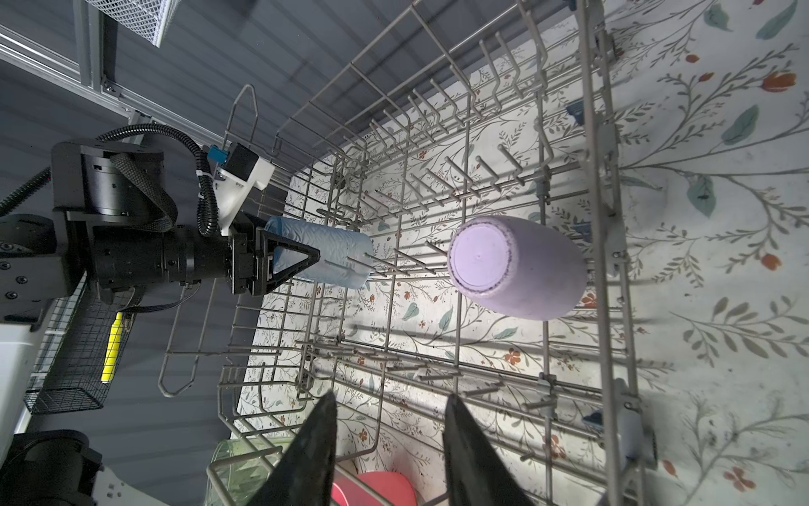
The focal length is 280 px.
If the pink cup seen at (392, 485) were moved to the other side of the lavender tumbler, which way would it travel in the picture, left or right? right
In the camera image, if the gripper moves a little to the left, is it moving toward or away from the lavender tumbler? away from
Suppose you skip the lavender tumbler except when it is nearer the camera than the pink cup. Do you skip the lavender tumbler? no
